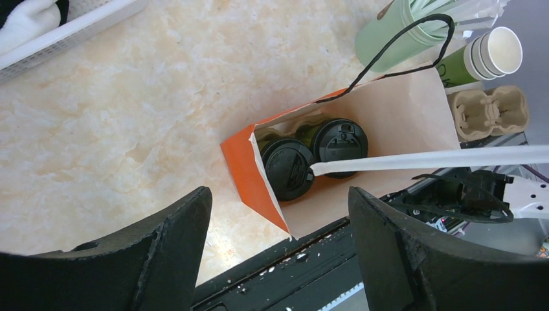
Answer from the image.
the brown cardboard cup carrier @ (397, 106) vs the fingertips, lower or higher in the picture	Higher
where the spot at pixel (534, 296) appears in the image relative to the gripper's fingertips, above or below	Below
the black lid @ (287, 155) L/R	Right
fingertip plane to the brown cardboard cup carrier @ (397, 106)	20 centimeters
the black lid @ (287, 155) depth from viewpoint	38 centimeters
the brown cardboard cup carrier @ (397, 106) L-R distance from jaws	Right: 15 centimeters
